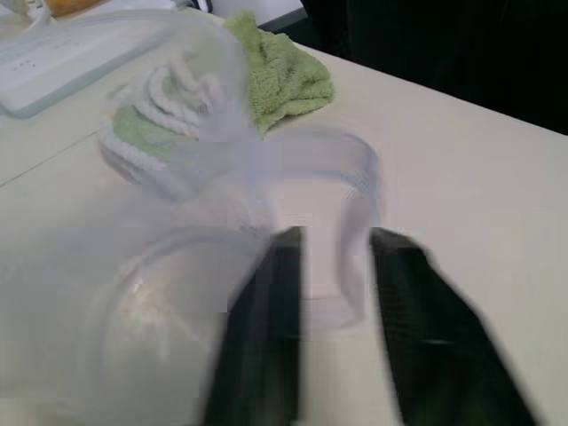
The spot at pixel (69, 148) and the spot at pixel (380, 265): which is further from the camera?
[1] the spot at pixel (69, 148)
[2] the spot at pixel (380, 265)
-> 1
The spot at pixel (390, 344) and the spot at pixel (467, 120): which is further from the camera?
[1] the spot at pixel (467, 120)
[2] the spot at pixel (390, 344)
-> 1
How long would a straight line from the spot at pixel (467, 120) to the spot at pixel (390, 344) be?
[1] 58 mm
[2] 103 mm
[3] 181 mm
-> 3
